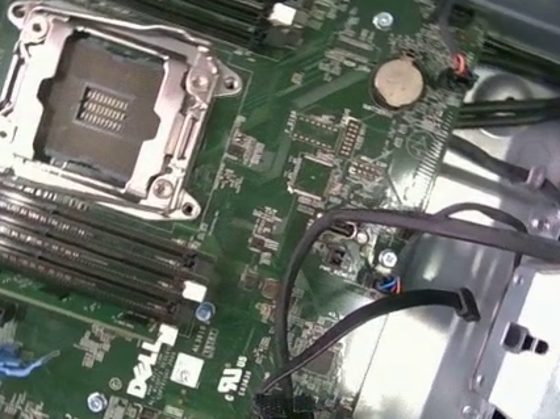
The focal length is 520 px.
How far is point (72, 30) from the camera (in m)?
0.211
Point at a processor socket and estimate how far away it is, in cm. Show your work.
Position in the image: (108, 97)
Edges: (9, 74), (199, 136)
Size in pixels = sqrt((199 - 9)^2 + (136 - 74)^2) = 200 px
Real size ≈ 8.3 cm
Depth = focal length * real size / size in pixels = 520 * 8.3 / 200 = 21.6 cm
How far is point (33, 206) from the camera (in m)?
0.219
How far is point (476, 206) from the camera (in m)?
0.231
